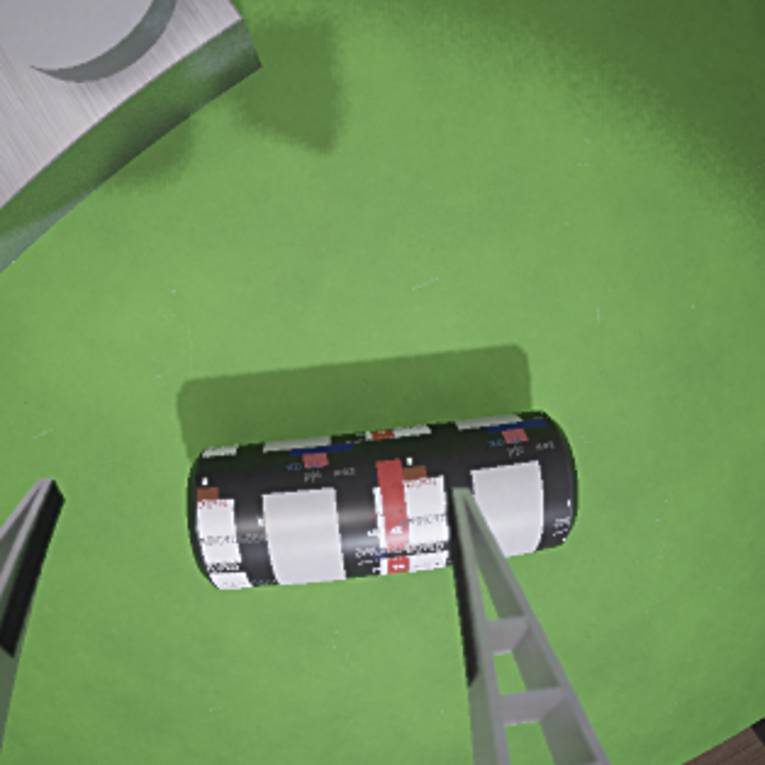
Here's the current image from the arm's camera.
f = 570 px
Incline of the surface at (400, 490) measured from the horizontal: 35 deg
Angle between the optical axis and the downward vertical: 18 deg
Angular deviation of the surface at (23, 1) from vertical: 90 deg
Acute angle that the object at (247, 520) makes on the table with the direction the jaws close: 6 deg
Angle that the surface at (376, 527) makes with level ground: 11 deg
